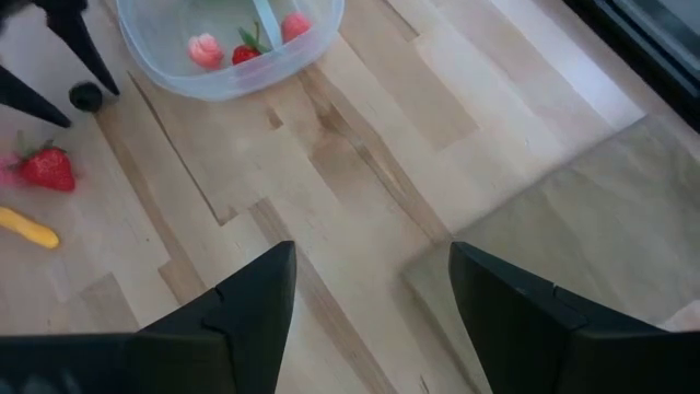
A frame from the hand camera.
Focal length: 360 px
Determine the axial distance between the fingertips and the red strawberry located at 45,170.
approximately 6.4 inches
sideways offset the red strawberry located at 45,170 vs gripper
9.6 inches left
